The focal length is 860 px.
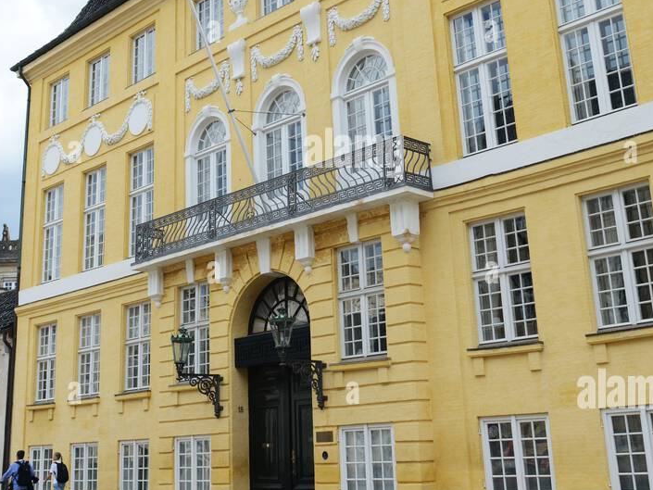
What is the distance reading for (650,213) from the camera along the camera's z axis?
542 inches

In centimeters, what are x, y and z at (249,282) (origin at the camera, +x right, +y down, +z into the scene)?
(-169, 83, 1920)

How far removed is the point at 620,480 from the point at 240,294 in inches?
360

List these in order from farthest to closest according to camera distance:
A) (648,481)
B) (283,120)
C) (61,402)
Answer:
1. (61,402)
2. (283,120)
3. (648,481)

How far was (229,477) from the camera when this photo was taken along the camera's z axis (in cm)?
1886

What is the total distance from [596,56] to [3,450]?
67.0ft

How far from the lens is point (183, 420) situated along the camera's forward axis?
2025cm

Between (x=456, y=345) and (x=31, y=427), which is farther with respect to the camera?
(x=31, y=427)

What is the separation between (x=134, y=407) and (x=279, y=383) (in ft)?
15.8

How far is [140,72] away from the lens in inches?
960

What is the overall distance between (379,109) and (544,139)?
416cm

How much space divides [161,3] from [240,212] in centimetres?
776

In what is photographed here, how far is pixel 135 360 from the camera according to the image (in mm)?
22687

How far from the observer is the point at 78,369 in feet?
80.0

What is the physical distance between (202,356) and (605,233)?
10.2 metres

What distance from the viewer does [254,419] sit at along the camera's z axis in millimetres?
19421

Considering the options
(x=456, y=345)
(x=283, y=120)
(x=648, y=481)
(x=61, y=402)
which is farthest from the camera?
(x=61, y=402)

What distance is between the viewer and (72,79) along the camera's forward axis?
26903 millimetres

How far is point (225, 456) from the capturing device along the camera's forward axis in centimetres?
1903

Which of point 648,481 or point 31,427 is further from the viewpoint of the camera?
point 31,427

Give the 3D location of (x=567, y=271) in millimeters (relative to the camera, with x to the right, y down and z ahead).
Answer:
(4014, 445, 14319)

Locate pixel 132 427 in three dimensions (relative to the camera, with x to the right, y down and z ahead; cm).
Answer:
(-480, 451, 2191)

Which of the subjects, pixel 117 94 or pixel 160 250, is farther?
pixel 117 94
